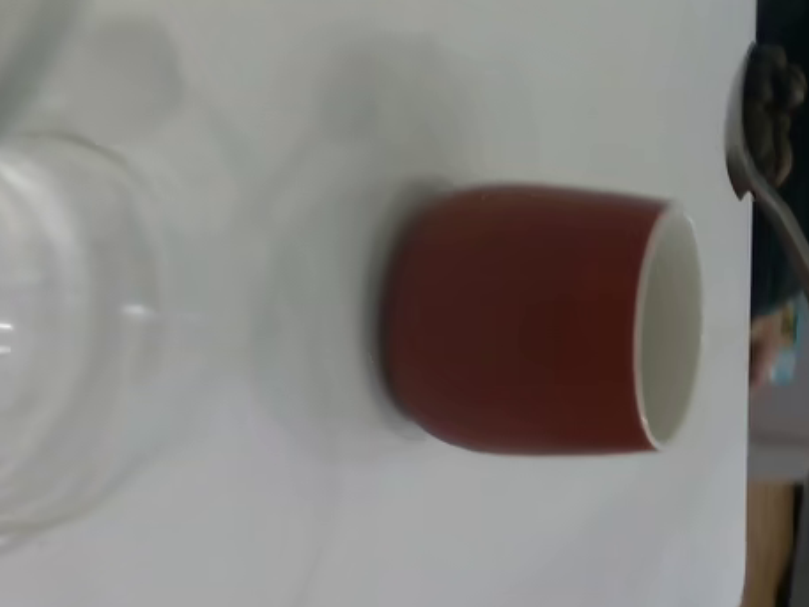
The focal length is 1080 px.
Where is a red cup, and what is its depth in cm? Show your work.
Position in the image: (540, 308)
Edge pixels: (540, 188), (540, 453)
Apparent span = 453 - 188 = 265 px
Physical span ≈ 8.5 cm
Distance = focal length × physical span / apparent span = 1080 × 8.5 / 265 = 34.6 cm
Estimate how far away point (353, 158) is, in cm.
34.1
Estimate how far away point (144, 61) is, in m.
0.258
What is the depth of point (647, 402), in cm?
35.5
